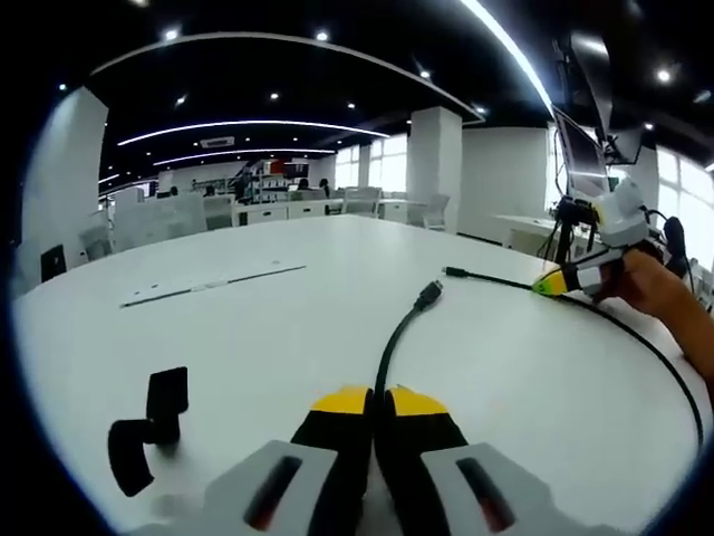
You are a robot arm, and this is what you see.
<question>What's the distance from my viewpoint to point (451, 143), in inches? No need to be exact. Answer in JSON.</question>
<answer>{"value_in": 156}</answer>
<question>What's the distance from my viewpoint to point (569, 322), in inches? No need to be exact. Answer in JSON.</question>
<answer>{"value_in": 8}</answer>
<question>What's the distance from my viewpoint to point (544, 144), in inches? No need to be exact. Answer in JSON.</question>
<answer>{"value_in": 131}</answer>
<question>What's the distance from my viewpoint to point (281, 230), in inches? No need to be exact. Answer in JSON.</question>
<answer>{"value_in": 27}</answer>
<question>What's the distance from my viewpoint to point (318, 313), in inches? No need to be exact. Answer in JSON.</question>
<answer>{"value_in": 9}</answer>
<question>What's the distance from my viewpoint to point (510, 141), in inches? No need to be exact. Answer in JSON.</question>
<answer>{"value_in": 157}</answer>
